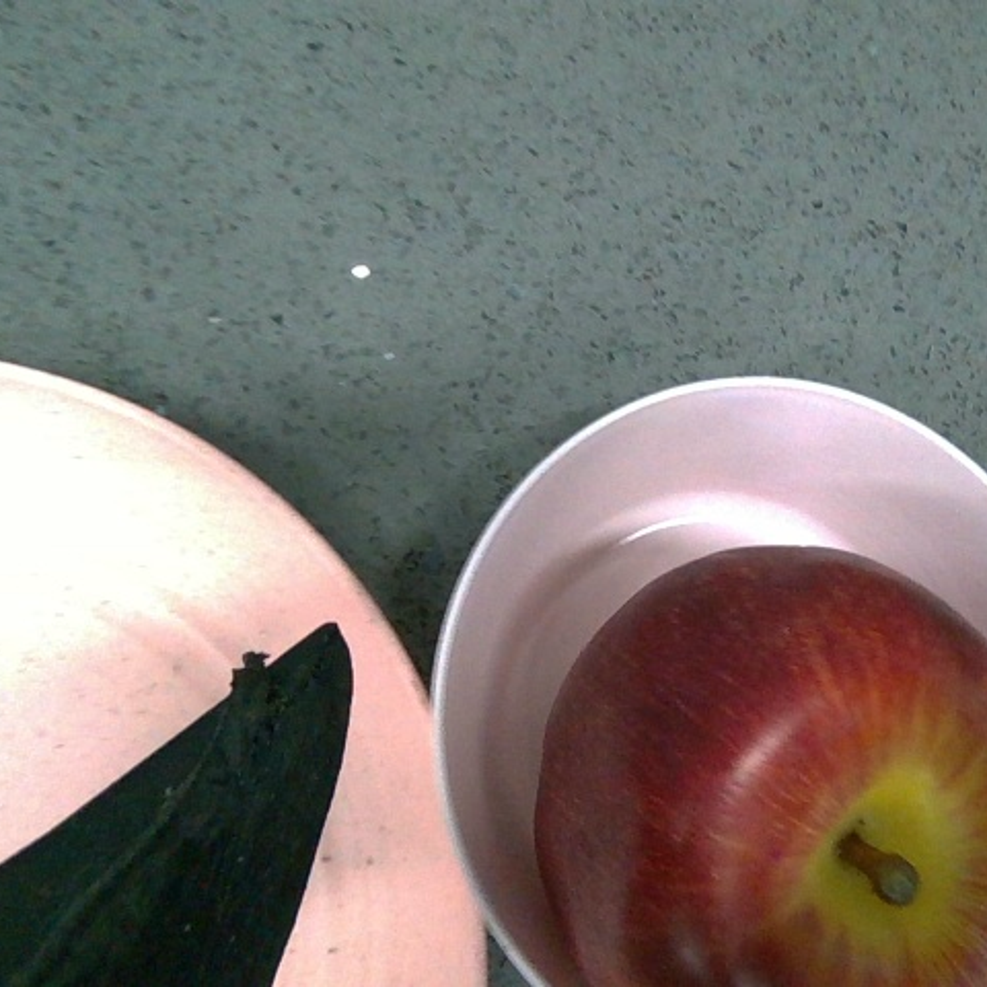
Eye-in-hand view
the plate near (x=124, y=560) left or right of hand: Left
sideways and up-down TCP shift to the apple: Right by 1.3 cm, down by 1.4 cm
sideways alignment to the bowl near (x=704, y=467): Right by 1.0 cm
approach-axis distance from the jaw tips to the bowl near (x=704, y=467): 7.2 cm
the plate near (x=124, y=560) depth along approach from fingertips: 5.5 cm
camera range to the apple: 10.2 cm
